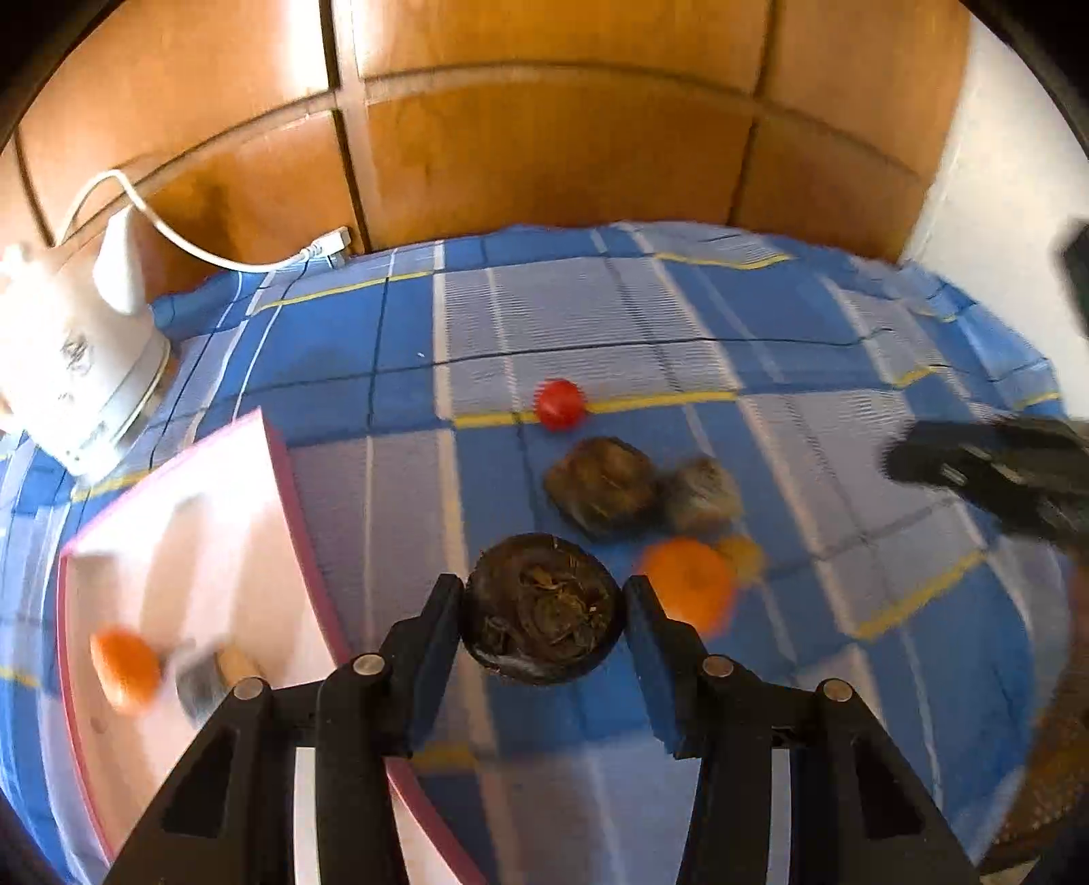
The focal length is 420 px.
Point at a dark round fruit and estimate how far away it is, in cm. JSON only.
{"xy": [543, 608], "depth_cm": 9.7}
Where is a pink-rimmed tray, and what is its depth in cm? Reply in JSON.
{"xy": [205, 518], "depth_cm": 16.9}
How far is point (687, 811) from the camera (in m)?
0.115
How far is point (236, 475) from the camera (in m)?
0.181
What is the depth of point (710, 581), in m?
0.138
